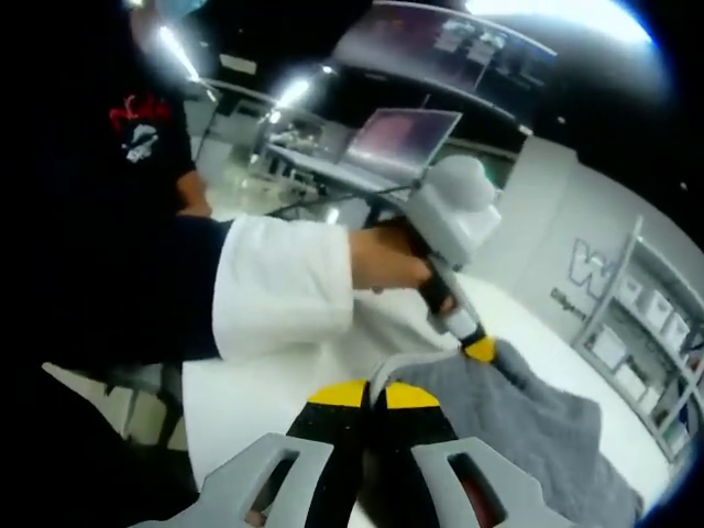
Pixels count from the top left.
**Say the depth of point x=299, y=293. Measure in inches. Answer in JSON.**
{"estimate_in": 5.4}

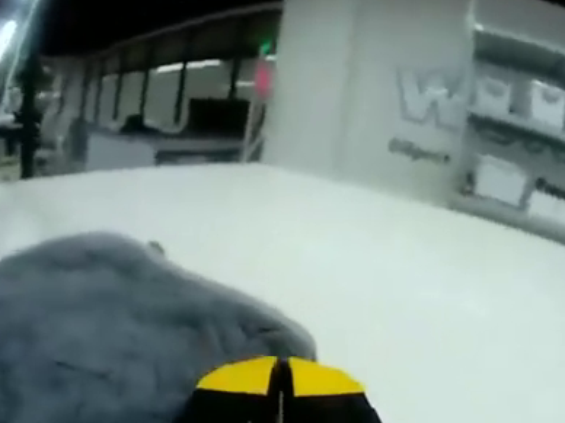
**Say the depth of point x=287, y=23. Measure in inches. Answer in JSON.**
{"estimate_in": 96.1}

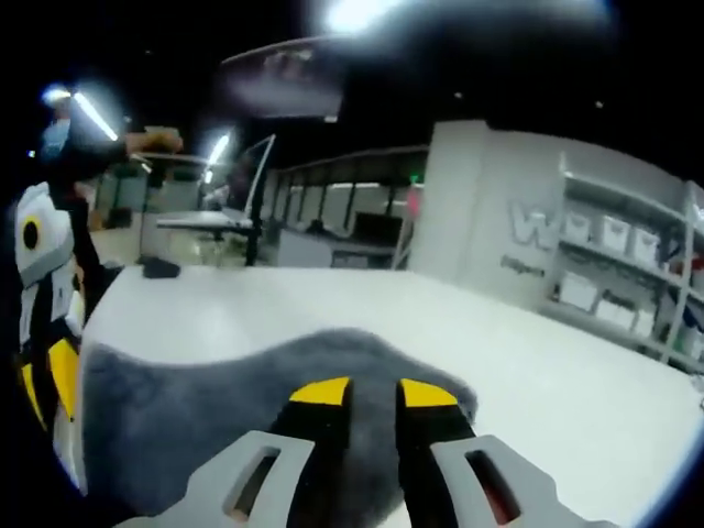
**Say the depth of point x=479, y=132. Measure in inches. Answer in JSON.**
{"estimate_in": 84.6}

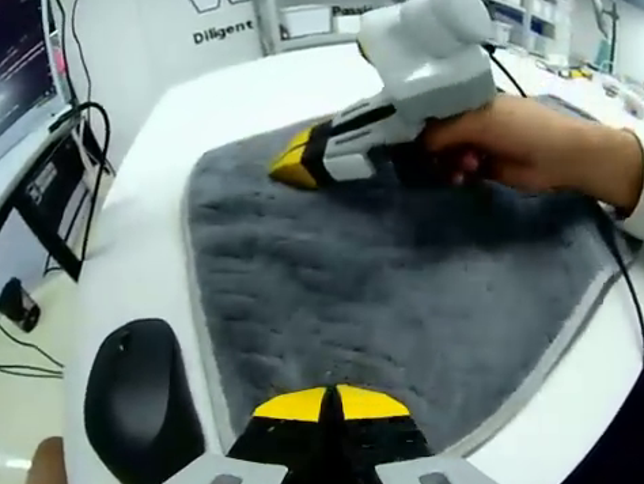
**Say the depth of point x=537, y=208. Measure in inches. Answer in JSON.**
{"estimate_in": 7.2}

